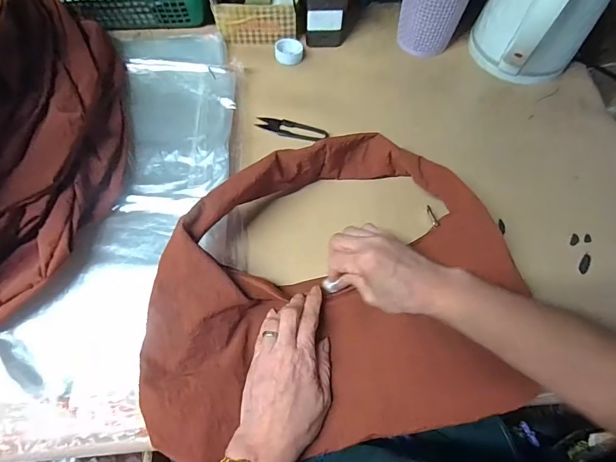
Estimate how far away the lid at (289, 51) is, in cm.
55.9
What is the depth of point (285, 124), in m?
0.508
